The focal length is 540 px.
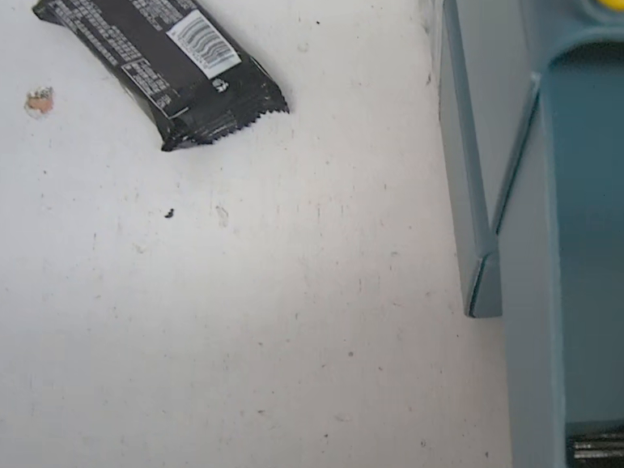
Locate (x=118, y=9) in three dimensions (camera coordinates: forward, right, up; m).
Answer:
(0.256, -0.067, 0.080)

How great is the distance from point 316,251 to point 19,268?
0.333 ft

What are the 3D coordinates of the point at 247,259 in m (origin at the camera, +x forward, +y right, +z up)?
(0.230, -0.021, -0.010)

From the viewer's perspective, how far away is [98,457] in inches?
8.36

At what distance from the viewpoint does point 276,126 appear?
247mm

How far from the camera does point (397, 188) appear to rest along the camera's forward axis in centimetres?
23.3

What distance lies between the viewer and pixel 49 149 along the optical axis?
254 mm

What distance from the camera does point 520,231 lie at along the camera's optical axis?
0.094m

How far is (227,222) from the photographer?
236 millimetres

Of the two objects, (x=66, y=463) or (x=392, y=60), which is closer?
(x=66, y=463)

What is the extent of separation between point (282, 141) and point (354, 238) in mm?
49

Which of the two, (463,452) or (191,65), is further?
(191,65)

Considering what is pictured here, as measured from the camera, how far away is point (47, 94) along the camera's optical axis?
262mm

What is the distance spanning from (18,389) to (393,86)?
0.174m

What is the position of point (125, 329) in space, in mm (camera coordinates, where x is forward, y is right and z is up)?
(226, -62, -33)

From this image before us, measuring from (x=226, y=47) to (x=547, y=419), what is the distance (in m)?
0.202

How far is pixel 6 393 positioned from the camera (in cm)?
22.4

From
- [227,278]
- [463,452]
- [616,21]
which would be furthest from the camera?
[227,278]

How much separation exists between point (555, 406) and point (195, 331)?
168 mm

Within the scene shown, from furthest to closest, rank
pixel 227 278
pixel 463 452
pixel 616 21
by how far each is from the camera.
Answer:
1. pixel 227 278
2. pixel 463 452
3. pixel 616 21

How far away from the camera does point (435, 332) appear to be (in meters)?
0.210

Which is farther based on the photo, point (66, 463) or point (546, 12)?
point (66, 463)

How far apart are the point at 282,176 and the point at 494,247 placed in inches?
4.94
